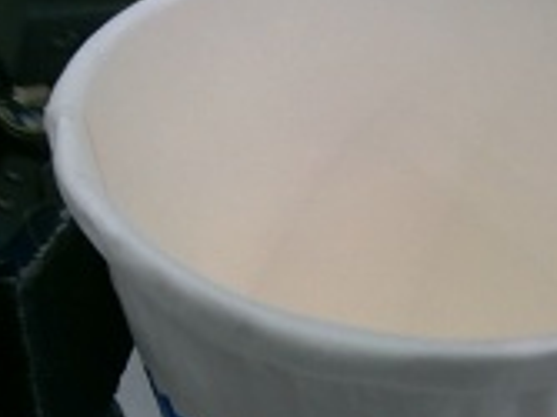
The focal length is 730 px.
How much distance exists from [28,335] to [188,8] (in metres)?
0.05

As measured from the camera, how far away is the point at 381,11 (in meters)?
0.11

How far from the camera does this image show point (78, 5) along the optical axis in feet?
0.57

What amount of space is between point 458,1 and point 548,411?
69 mm

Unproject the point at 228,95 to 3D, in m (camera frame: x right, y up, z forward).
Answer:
(-0.007, 0.016, 0.105)

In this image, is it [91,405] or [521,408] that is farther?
[91,405]

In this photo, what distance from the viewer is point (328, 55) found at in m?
0.11

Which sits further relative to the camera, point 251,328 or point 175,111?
point 175,111

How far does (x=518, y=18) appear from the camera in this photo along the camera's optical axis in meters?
0.10

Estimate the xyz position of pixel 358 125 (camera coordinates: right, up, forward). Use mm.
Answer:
(13, 13, 116)

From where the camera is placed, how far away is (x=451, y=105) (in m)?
0.11

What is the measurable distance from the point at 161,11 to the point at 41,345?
4.4 centimetres

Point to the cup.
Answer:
(428, 308)

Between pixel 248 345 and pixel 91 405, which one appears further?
pixel 91 405

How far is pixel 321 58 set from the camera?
0.11 m

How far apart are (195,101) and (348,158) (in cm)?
3.0

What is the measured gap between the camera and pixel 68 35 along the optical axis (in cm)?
17.8

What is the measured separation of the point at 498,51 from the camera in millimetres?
105
